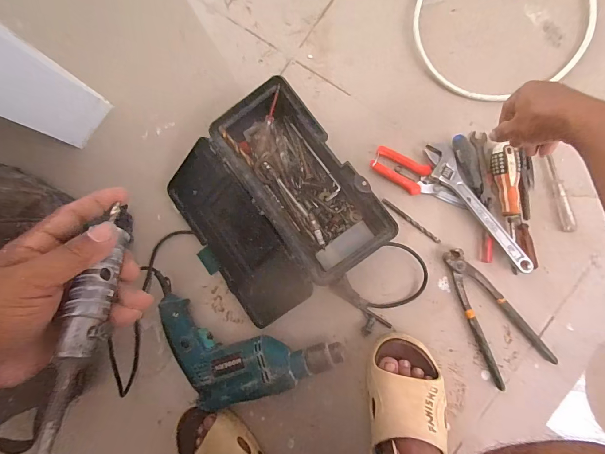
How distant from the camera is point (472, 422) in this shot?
49.7 cm

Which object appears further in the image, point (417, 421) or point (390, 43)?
point (390, 43)

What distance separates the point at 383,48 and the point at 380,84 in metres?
0.068

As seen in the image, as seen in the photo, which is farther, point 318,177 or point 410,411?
point 318,177

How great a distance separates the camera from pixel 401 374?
476mm

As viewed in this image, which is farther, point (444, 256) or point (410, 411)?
point (444, 256)

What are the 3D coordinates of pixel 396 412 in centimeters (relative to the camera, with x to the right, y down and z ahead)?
(13.4, 26.2, 45.1)

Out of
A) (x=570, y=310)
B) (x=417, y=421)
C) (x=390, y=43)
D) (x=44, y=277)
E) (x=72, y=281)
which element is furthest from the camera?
(x=390, y=43)

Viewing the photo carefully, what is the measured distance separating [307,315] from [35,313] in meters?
0.398

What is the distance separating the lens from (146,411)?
1.776ft

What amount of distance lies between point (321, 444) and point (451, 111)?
59.6cm

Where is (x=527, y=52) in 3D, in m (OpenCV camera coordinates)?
(0.376, -0.291, 0.533)

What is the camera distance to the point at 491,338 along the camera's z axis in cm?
50.3

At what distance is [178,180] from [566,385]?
0.694 m

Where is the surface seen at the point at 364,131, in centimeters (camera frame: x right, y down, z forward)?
(10.9, -16.7, 55.8)

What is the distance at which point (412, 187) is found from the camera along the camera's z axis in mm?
529

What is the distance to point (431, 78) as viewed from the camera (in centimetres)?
55.1

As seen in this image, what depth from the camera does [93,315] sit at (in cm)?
22.0

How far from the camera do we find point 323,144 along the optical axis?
478 millimetres

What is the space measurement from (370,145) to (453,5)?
28.5 cm

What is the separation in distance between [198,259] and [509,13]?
0.689 metres

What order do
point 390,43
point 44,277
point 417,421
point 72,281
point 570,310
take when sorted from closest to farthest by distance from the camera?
point 44,277 → point 72,281 → point 417,421 → point 570,310 → point 390,43

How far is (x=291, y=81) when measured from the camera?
57.7 centimetres
